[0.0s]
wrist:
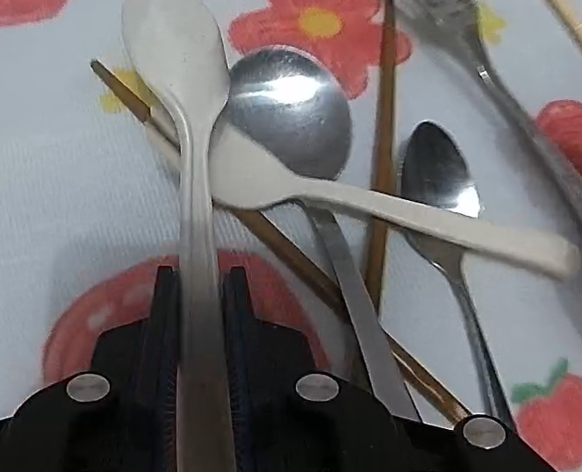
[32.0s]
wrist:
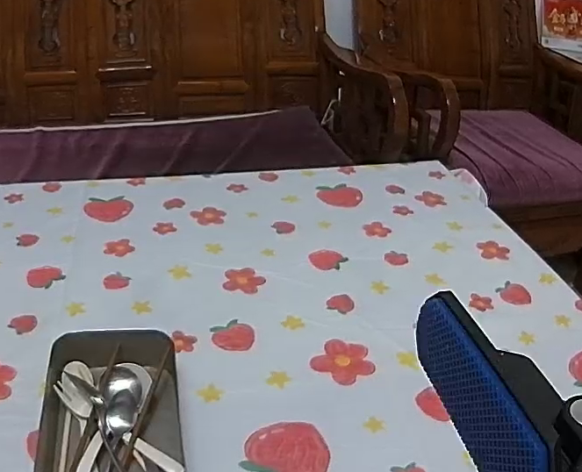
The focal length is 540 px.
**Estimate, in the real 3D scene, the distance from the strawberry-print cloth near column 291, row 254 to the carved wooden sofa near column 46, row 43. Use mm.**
~1080mm

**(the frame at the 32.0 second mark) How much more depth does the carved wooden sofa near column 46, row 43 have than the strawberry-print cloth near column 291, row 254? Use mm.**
~594mm

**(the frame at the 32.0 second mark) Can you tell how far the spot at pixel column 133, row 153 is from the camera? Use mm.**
~1276mm

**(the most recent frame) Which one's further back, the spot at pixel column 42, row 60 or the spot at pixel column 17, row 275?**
The spot at pixel column 42, row 60

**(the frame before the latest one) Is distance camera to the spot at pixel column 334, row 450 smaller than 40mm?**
No

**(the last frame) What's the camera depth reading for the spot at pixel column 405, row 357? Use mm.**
~603mm

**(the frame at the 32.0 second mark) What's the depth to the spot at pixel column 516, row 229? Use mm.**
~1249mm

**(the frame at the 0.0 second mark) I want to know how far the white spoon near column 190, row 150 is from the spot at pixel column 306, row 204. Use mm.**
~42mm

